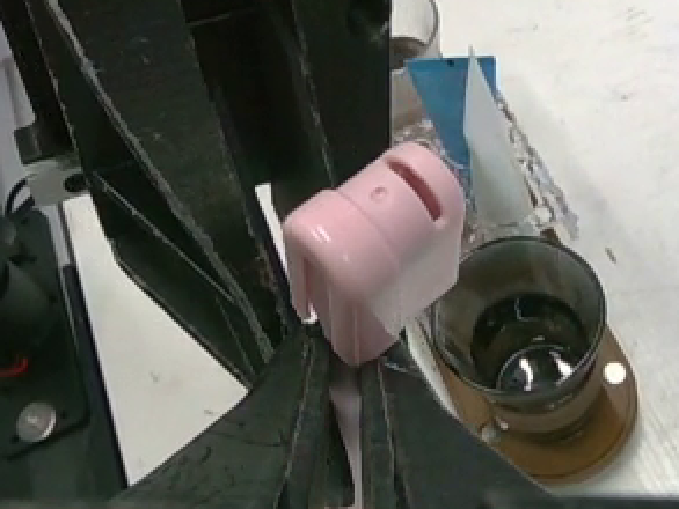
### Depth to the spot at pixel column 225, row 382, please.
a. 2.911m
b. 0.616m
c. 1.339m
b

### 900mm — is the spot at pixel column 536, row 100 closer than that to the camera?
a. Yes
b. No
a

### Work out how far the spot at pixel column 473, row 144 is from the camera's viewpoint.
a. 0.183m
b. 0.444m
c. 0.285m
b

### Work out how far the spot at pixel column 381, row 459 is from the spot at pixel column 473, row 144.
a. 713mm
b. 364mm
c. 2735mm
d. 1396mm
b

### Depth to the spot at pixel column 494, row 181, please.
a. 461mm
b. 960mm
a

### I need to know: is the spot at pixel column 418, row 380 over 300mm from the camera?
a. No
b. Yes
a

